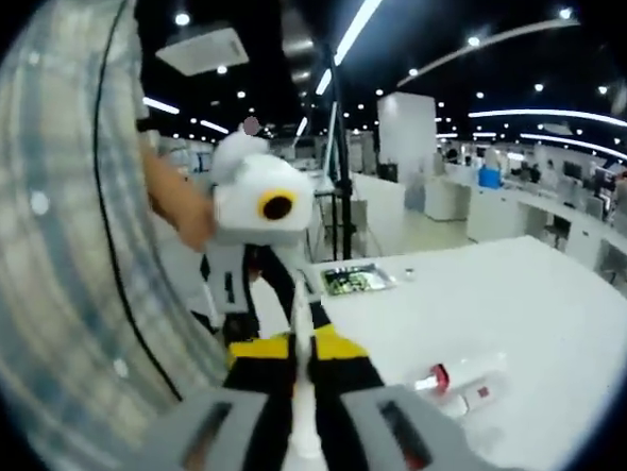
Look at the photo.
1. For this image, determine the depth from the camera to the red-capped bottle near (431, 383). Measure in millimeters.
That's 194 mm.
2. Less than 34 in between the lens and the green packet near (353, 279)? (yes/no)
Yes.
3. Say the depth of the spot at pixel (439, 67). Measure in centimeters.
252.6 cm or so.
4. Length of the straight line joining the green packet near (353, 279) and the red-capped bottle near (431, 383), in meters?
Around 0.316 m, point to point.
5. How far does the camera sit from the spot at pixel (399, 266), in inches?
About 21.2 in.
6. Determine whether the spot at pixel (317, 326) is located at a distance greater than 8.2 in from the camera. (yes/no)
No.
